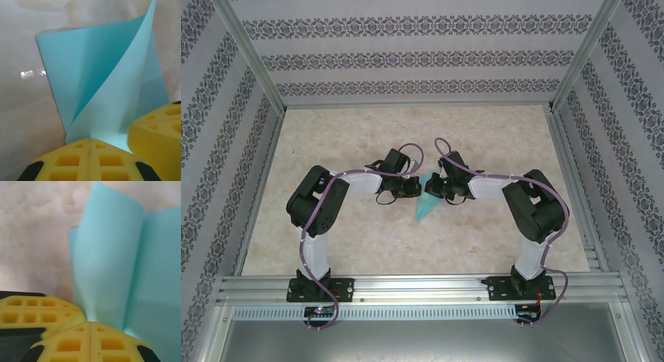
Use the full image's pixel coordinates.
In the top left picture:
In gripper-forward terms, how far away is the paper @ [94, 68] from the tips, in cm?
1.9 cm
